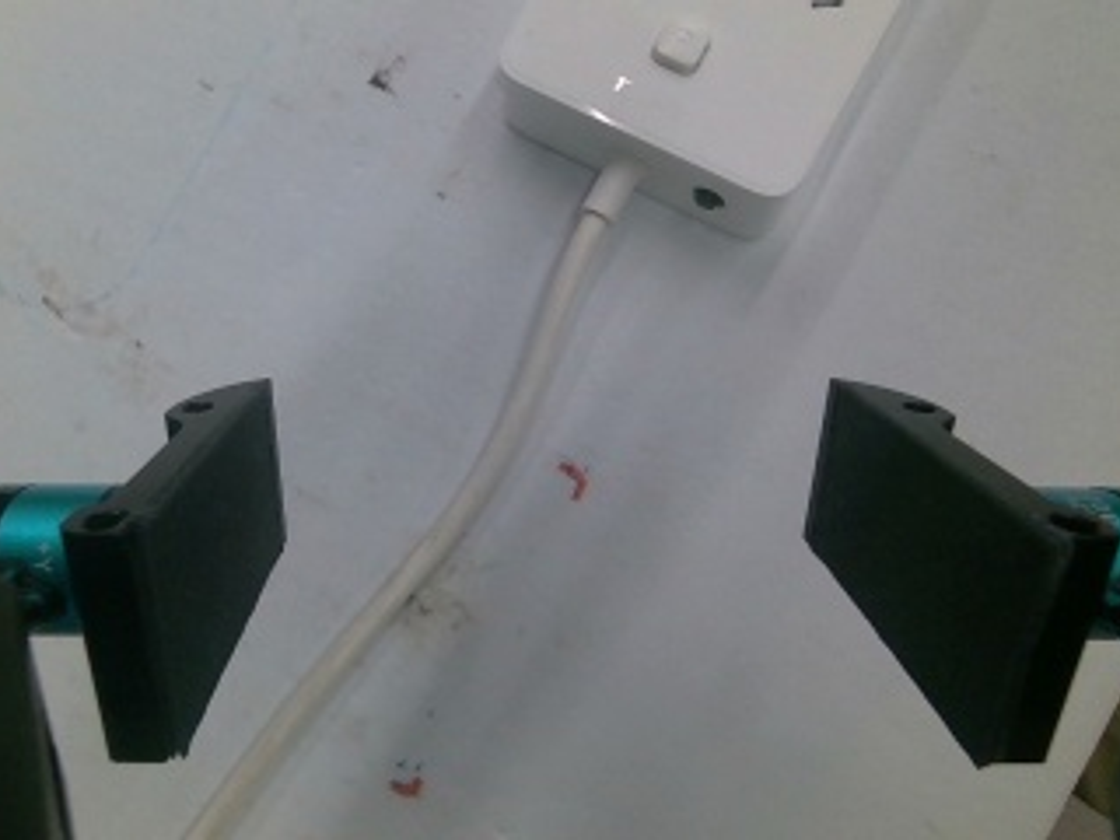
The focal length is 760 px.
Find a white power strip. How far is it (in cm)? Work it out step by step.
Pixel: (694, 85)
Edge pixels: (509, 117), (845, 117)
Size in pixels = 845 - 509 = 336 px
Real size ≈ 8.8 cm
Depth = focal length * real size / size in pixels = 760 * 8.8 / 336 = 19.9 cm
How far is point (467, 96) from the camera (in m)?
0.231
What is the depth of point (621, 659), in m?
0.203
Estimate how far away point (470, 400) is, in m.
0.218
